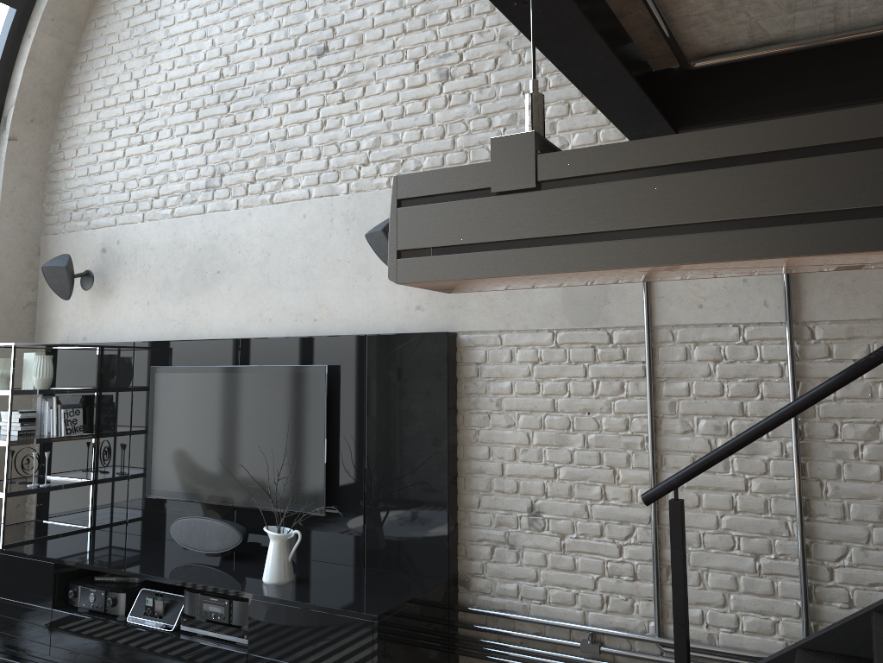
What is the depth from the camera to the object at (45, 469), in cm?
465.2
